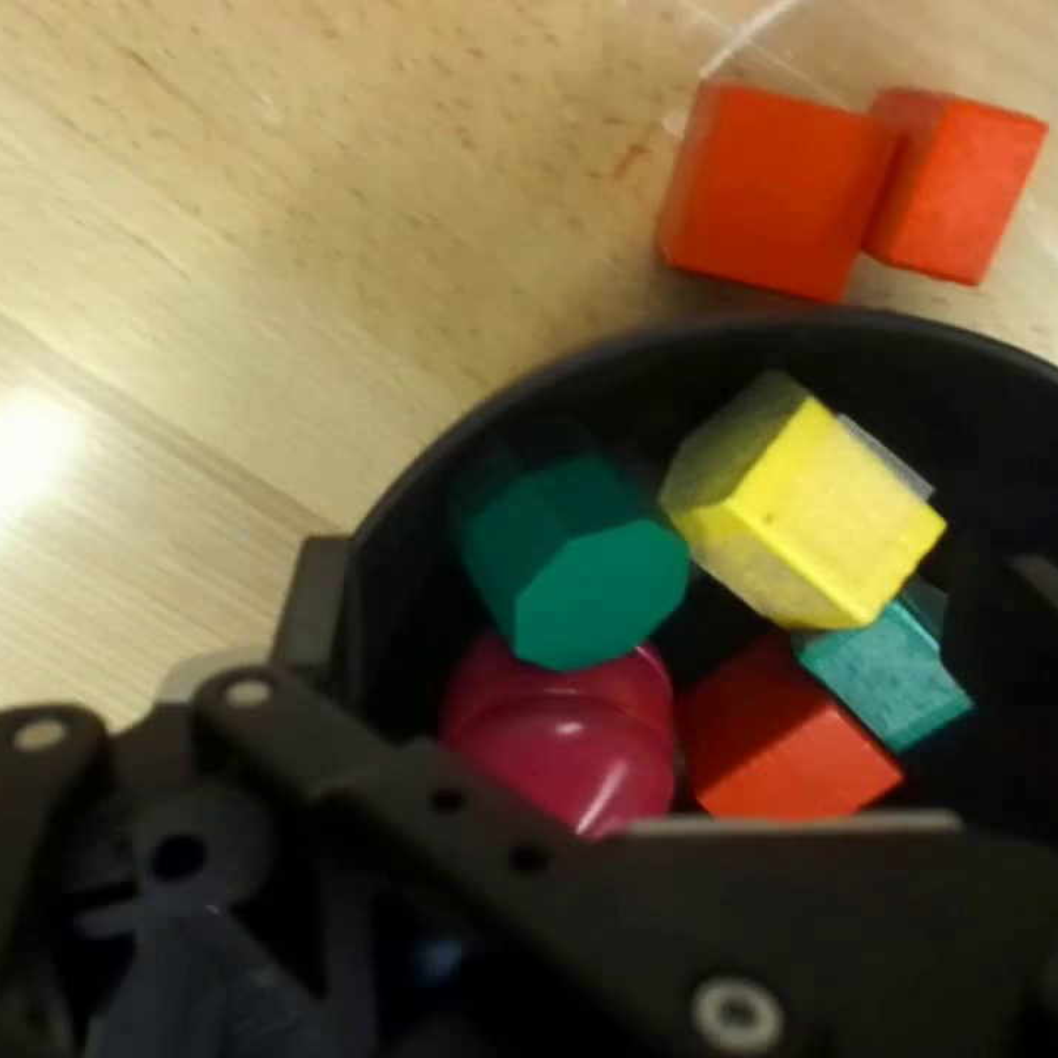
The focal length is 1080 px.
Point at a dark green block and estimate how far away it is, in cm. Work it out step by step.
Pixel: (572, 567)
Edges: (486, 605), (656, 509)
Span in the image = sqrt((656 - 486)**2 + (605 - 509)**2) = 195 px
True span ~ 3.8 cm
Depth = focal length * true span / span in the image = 1080 * 3.8 / 195 = 21.0 cm
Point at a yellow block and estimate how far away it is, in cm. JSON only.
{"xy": [811, 507], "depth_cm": 20.4}
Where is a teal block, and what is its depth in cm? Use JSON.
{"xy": [885, 676], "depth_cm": 22.8}
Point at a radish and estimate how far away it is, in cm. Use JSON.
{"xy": [572, 736], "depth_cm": 21.9}
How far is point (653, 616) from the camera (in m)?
0.218
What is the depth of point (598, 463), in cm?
21.1
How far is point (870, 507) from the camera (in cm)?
20.7
